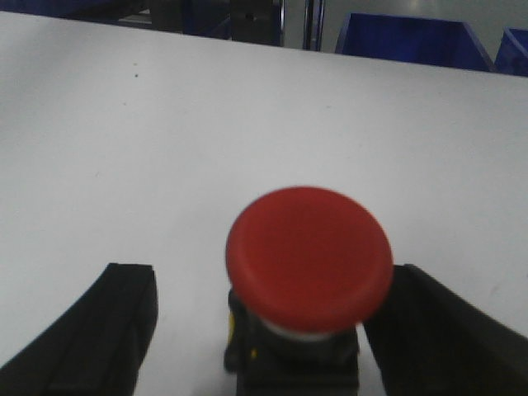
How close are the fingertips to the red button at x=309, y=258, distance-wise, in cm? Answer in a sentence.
The red button at x=309, y=258 sits 4.3 cm from the gripper's fingertips.
